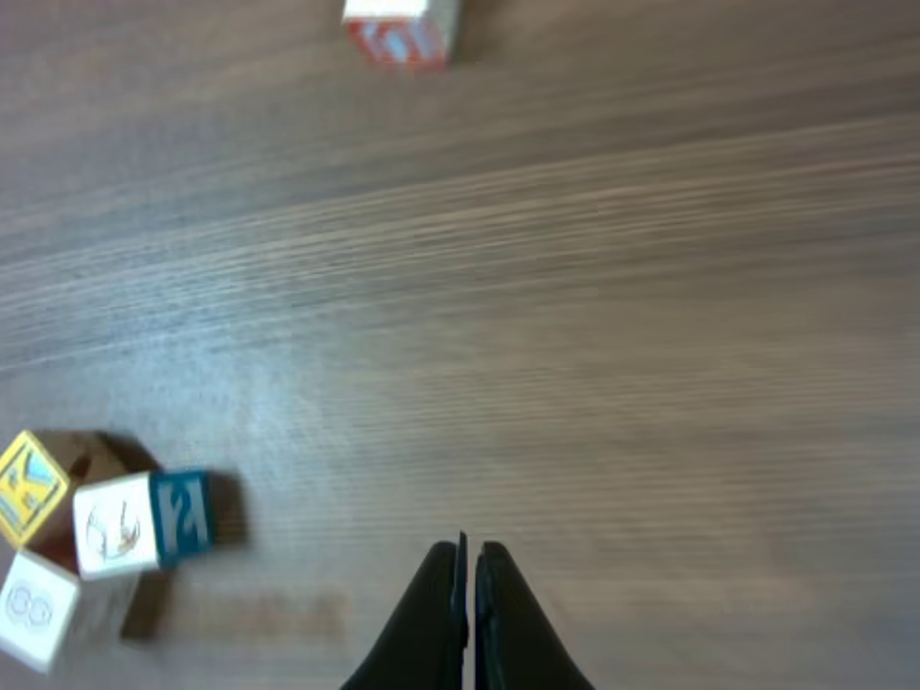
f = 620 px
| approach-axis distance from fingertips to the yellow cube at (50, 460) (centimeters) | 10 |
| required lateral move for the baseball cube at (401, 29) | left |
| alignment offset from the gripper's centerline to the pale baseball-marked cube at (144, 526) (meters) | left: 0.11, down: 0.07 |
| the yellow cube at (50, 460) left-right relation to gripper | left |
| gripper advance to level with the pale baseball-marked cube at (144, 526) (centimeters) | 8 |
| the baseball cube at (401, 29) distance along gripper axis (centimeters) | 16 |
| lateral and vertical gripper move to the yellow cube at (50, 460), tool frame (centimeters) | left: 14, down: 5 |
